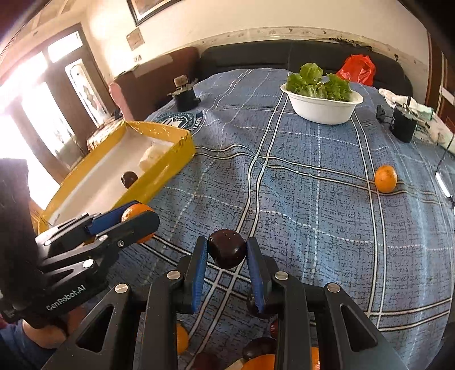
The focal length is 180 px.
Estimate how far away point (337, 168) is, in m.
0.189
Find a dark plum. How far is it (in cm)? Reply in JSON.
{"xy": [227, 248], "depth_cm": 11.0}
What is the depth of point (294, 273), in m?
0.129
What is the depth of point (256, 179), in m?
0.189
